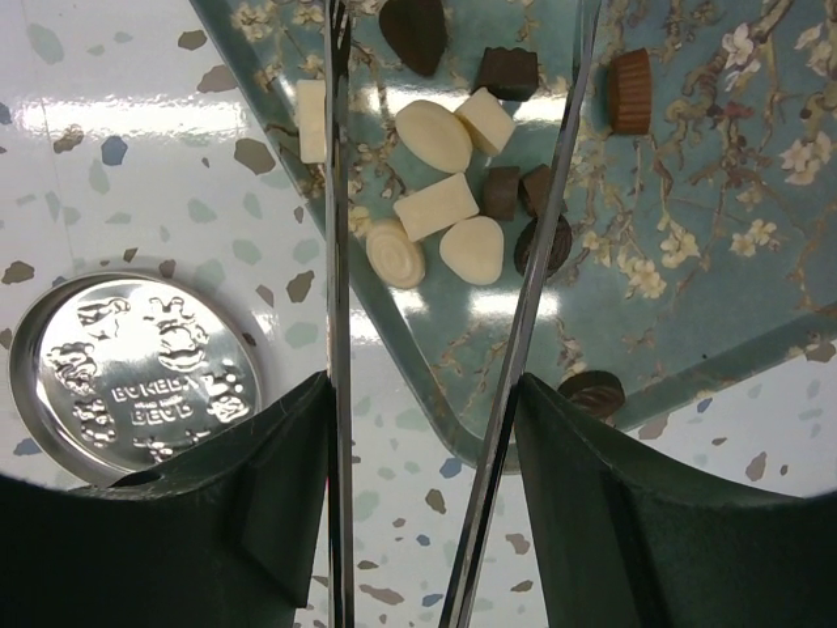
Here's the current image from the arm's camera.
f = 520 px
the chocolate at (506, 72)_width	2.6 cm
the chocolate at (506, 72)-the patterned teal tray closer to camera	the chocolate
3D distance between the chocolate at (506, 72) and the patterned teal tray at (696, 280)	15.0 cm
